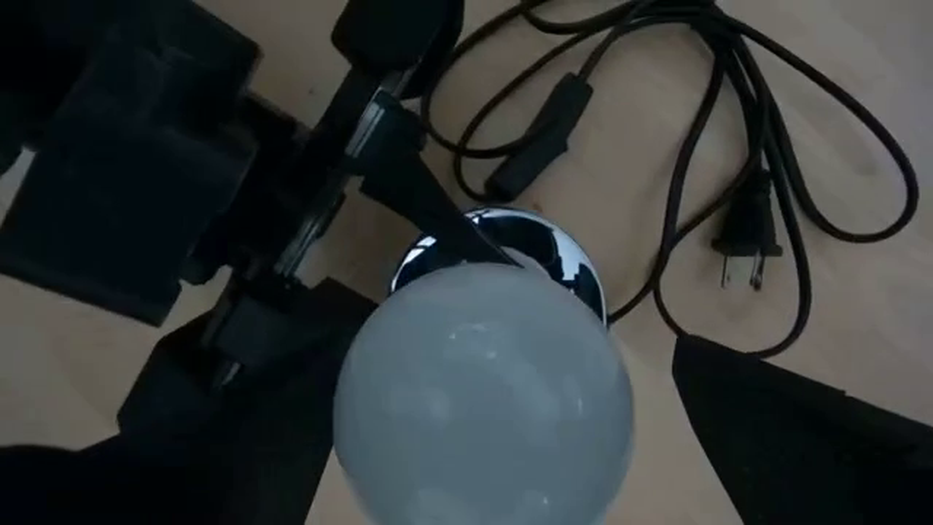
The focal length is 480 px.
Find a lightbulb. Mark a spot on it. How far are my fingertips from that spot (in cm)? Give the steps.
Where the fingertips would meet: pixel (515, 346), depth: about 10.9 cm
Lightbulb: pixel (484, 407), depth: about 8.8 cm
Ahead = object depth - fingertip depth = 8.8 - 10.9 = -2.1 cm
Right of the fingertips: about -0.8 cm
Down from the fingertips: about 0.8 cm
Distance = sqrt(ahead^2 + right^2 + down^2) = sqrt((-2.1)^2 + (-0.8)^2 + 0.8^2) = 2.4 cm
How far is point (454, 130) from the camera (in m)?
0.226
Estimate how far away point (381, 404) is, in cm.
9.0
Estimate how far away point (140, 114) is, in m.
0.093
